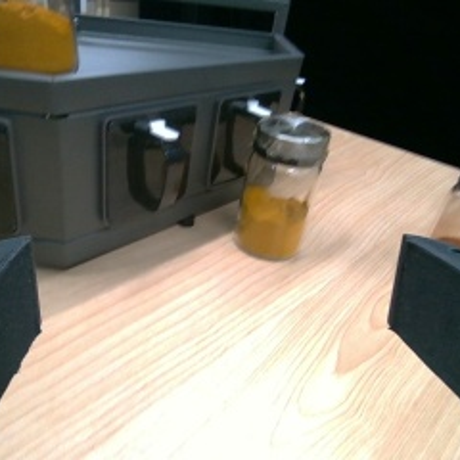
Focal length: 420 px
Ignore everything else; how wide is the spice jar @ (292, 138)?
50 millimeters

